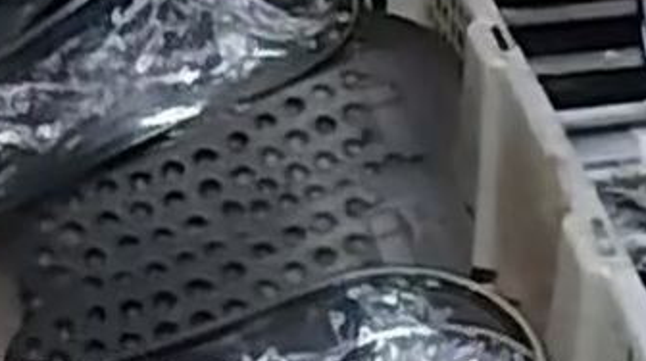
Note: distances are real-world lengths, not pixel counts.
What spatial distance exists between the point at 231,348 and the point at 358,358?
66mm

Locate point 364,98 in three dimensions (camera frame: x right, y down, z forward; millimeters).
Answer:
(23, -45, 808)

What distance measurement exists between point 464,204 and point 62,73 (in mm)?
225

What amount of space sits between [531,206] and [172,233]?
191mm

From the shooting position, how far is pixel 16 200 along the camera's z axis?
783 millimetres

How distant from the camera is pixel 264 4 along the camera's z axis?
787mm

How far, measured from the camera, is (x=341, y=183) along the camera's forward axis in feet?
2.58

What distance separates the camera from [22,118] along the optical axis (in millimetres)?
779

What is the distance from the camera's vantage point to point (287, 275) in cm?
75.7

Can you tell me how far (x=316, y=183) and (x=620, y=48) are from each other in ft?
1.34

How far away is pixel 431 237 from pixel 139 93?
0.17 metres

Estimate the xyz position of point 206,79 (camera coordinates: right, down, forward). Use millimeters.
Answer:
(-62, -54, 791)

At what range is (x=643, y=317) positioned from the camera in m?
0.62

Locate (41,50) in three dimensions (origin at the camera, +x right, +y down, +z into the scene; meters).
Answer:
(-0.150, -0.069, 0.794)

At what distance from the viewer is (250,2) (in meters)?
0.79

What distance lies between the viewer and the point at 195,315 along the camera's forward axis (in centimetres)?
75.4

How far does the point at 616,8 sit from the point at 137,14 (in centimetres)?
51.6

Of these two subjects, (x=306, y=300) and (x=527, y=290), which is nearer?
(x=306, y=300)

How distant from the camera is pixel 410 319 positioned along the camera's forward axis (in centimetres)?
71.8
